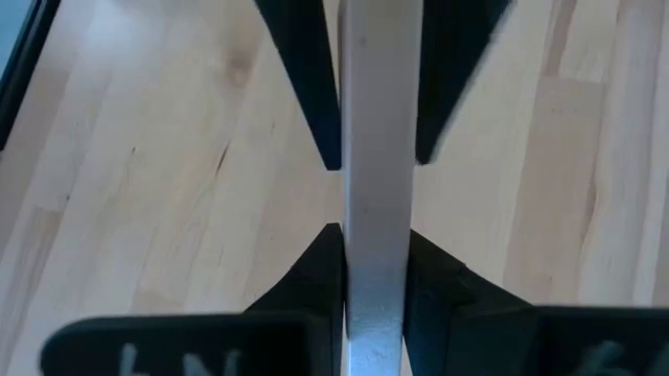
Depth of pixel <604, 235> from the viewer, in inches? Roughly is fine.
9 inches.

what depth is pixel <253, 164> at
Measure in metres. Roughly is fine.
0.29 metres.

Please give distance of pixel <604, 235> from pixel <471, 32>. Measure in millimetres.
239 millimetres.

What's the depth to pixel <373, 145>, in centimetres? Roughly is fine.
8 centimetres.

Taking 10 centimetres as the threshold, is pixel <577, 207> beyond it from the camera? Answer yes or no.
Yes.

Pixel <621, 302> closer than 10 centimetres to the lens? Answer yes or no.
No.

